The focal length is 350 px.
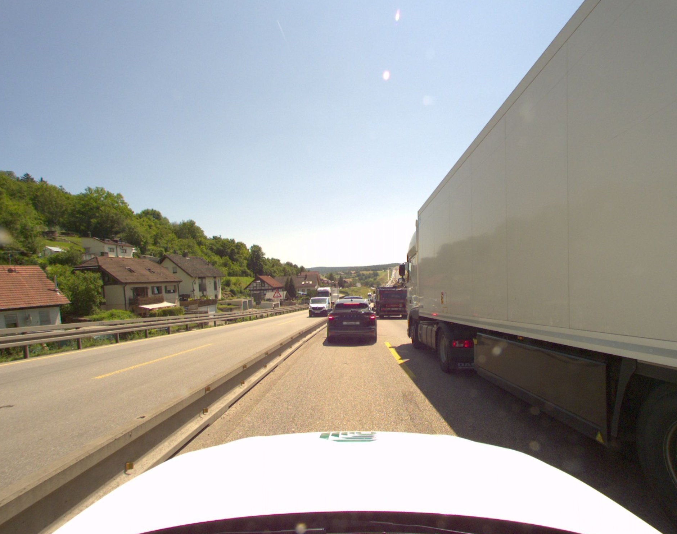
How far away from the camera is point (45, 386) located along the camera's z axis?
6.40m

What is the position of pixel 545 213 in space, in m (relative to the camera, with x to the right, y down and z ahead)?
(2.06, -0.52, 3.48)

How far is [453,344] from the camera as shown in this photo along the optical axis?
6491 millimetres

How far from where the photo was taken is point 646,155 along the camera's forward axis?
233 cm

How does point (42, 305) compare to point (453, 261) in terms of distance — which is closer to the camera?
point (453, 261)

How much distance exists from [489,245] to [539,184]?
4.28ft

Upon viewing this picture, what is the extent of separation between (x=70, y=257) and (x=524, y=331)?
81464 mm

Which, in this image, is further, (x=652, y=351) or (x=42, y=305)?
(x=42, y=305)

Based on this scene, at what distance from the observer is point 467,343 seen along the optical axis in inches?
243

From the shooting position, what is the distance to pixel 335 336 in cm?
1185

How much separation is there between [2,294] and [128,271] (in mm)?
15822

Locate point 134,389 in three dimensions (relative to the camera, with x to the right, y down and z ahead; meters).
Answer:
(-3.62, 2.16, 6.09)

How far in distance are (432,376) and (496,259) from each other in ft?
10.0

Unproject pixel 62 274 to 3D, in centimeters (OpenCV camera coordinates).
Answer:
(-3349, 103, 4320)

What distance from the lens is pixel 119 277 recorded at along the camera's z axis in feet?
155

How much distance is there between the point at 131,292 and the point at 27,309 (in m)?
12.5

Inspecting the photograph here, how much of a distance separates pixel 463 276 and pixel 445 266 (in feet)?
3.19

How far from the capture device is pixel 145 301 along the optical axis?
48.8 meters

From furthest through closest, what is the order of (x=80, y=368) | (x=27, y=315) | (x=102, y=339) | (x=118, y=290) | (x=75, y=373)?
(x=118, y=290), (x=27, y=315), (x=102, y=339), (x=80, y=368), (x=75, y=373)

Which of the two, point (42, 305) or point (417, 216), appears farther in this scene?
point (42, 305)

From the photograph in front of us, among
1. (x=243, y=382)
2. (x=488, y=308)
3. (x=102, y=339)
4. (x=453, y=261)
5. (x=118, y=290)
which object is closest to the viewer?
(x=488, y=308)

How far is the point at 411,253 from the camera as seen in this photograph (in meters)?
11.3

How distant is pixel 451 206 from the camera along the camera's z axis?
6653mm
